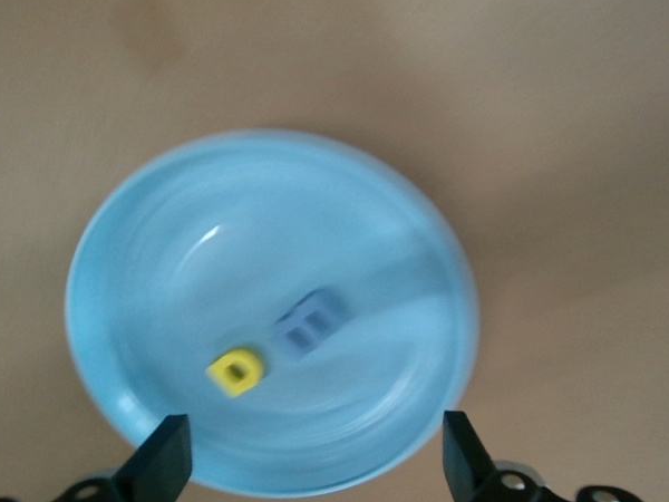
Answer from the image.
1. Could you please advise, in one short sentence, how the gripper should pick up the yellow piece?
Close the jaws gently on opposite sides of the yellow piece and lift it straight up.
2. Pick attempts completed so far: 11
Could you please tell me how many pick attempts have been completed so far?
11 pick attempts
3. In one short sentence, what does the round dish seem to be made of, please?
It seems to be made of smooth, shiny plastic.
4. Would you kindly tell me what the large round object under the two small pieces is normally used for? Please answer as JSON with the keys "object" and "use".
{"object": "plate", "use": "holding or serving food"}
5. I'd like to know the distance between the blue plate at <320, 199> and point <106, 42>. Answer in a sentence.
It comes to 118 millimeters.
